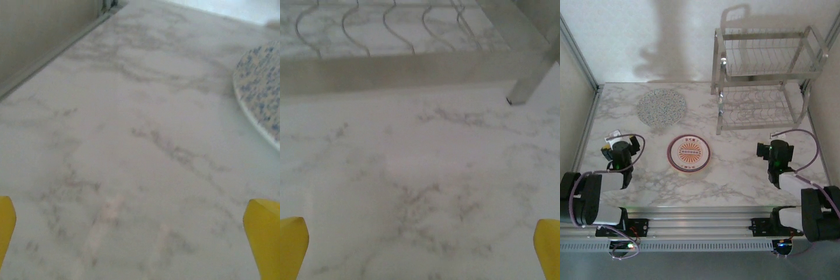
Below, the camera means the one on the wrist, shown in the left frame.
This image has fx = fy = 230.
- the metal rail located at [31, 71] or pixel [232, 255] nearer to camera
- pixel [232, 255]
- Report the depth value at pixel [235, 15]. (in cm)
- 41.3 cm
- Quick one: pixel [139, 146] nearer the lens than pixel [262, 223]?
- no
- What is the distance between the camera and pixel [53, 242]? (in cm)
- 15.3 cm
- What distance separates pixel [276, 135] from the camera? (in cm)
- 20.9 cm
- Looking at this photo, what's the depth of pixel [196, 37]? (in cm)
- 35.7 cm
- Distance, the metal rail located at [31, 71] to pixel [232, 255]? (in cm)
- 29.1 cm
- For the log: distance between pixel [139, 146] and pixel [262, 223]? (in cm)
- 13.7 cm
